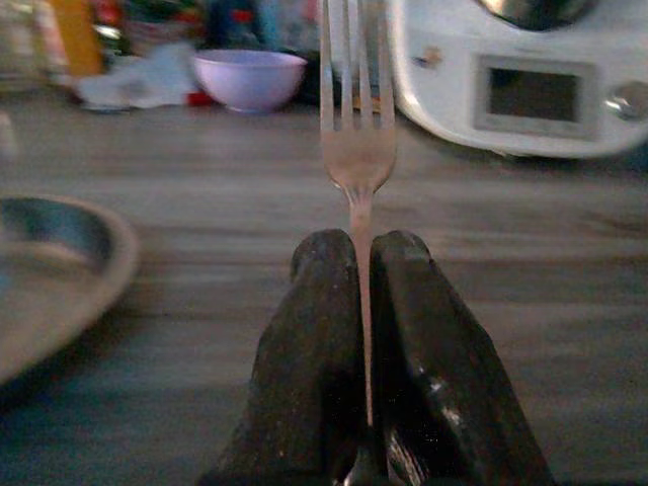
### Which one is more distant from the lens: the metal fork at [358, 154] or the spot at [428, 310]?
metal fork at [358, 154]

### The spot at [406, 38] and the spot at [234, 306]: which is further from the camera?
spot at [406, 38]

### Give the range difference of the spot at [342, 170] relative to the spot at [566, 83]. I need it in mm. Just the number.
-265

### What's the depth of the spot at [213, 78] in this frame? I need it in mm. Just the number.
493

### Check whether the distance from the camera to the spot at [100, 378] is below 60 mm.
no

